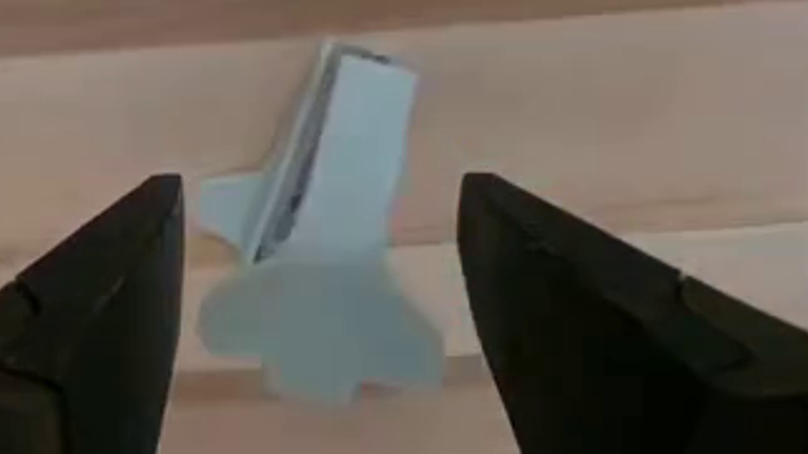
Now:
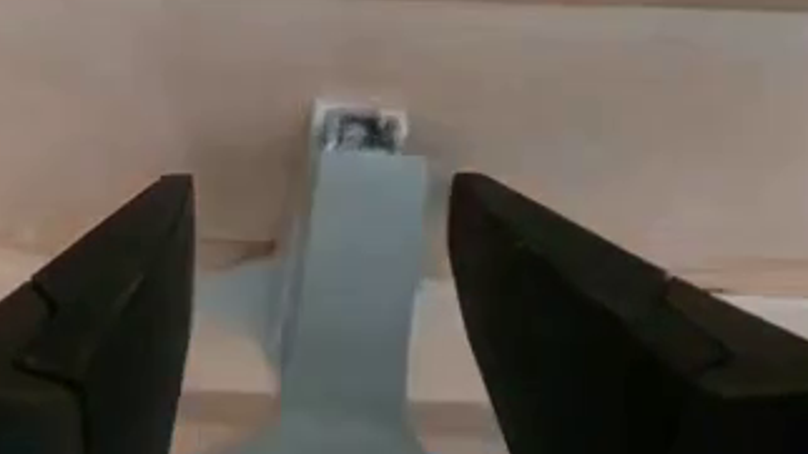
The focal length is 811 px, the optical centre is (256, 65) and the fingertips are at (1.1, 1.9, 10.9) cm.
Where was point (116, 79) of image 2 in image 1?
[138, 114]
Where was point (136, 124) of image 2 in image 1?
[152, 148]
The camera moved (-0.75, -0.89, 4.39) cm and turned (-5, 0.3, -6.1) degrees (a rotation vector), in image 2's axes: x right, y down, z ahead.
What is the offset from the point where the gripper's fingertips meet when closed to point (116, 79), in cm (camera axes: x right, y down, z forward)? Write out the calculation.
In image 1: (138, 114)
Lens distortion: small
Without the rotation = (138, 114) rotated by (5, -0.3, 6.1) degrees = (133, 30)
Parallax in y = 30 - 79 = -49 px
Pixels from centre = 30 - 65 = -35 px
Depth = (focal length * move down - pixels from centre * move ahead) / parallax = (811 * (-0.89) - (-35) * 4.39) / (-49) = (-721.79 - (-153.65)) / (-49) = -568.14 / (-49) = 11.6 cm
Right of the camera = (x - centre x) * depth / focal length = (116 - 256) * 11.6 / 811 = -2.0 cm
Down from the camera = (y - centre y) * depth / focal length = (79 - 65) * 11.6 / 811 = 0.2 cm
From the fingertips = (right, down, depth) - fingertips = (-2.0, 0.2, 11.6) - (1.1, 1.9, 10.9) = (-3.1, -1.7, 0.7) cm
Is that point where the fingertips would close? maybe
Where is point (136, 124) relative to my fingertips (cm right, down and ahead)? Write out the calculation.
In image 1: (152, 148)
Lens distortion: small
Without the rotation = (152, 148) rotated by (5, -0.3, 6.1) degrees = (144, 65)
Parallax in y = 65 - 124 = -59 px
Pixels from centre = 65 - 65 = 0 px
Depth = (focal length * move down - pixels from centre * move ahead) / parallax = (811 * (-0.89) - 0 * 4.39) / (-59) = (-721.79 - 0) / (-59) = -721.79 / (-59) = 12.2 cm
Right of the camera = (x - centre x) * depth / focal length = (136 - 256) * 12.2 / 811 = -1.8 cm
Down from the camera = (y - centre y) * depth / focal length = (124 - 65) * 12.2 / 811 = 0.9 cm
From the fingertips = (right, down, depth) - fingertips = (-1.8, 0.9, 12.2) - (1.1, 1.9, 10.9) = (-2.9, -1.0, 1.3) cm
Is that point where the fingertips would close? no
